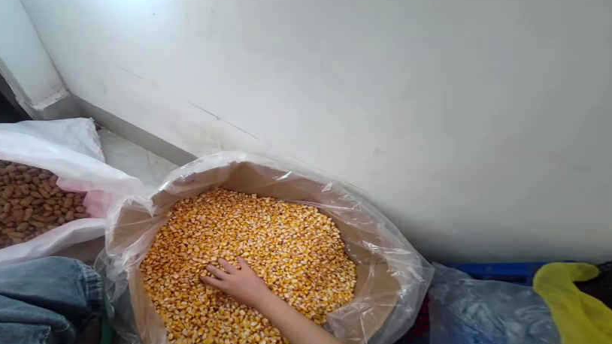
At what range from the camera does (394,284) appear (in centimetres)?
44.1

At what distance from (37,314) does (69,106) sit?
2.330 feet

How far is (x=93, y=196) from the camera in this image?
0.386 metres

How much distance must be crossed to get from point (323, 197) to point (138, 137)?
1.834ft

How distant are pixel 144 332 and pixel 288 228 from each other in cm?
34.6

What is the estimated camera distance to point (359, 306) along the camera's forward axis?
1.316 ft

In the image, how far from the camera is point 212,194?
49.7 cm

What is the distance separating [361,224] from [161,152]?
58.3 centimetres

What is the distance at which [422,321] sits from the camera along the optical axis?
1.668 ft

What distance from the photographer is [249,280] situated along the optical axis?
37.8 centimetres

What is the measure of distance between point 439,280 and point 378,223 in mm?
170

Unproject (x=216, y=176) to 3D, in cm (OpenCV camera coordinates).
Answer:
(-15.7, 0.5, 41.5)

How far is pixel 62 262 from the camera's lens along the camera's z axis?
236 mm

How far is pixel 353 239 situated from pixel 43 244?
23.22 inches

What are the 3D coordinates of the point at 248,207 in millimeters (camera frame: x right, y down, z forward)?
(-119, 99, 506)

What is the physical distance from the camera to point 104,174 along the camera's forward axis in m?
0.328

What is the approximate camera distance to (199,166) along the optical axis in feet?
1.293

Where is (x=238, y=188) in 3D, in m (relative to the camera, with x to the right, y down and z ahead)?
(-0.150, 0.046, 0.533)
